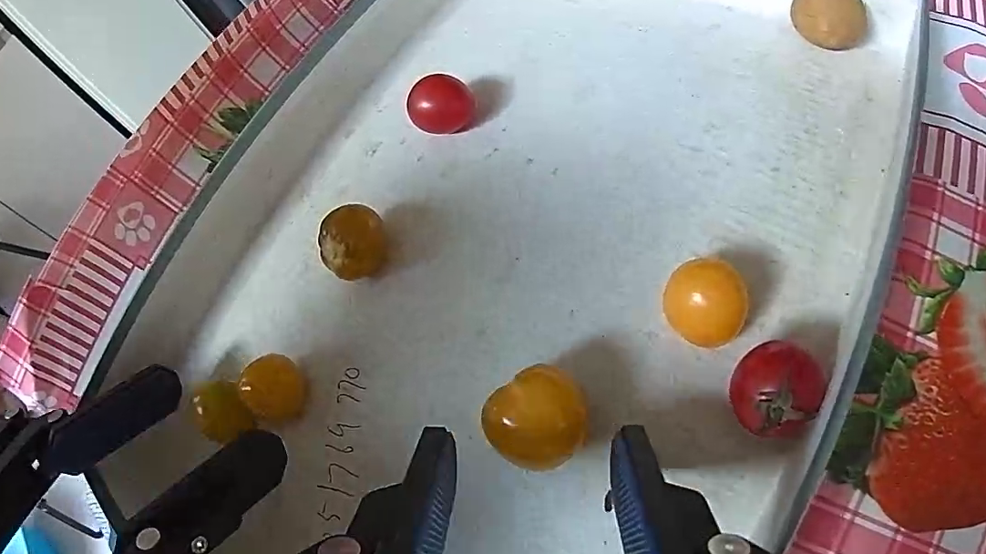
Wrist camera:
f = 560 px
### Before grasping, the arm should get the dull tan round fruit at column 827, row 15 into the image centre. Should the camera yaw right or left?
right

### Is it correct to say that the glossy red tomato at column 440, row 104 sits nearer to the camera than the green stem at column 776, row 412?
no

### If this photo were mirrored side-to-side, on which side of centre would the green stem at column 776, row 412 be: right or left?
left

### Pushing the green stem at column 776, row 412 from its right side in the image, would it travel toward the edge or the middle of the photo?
the middle

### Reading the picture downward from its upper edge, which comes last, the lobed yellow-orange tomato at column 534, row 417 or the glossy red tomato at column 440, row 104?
the lobed yellow-orange tomato

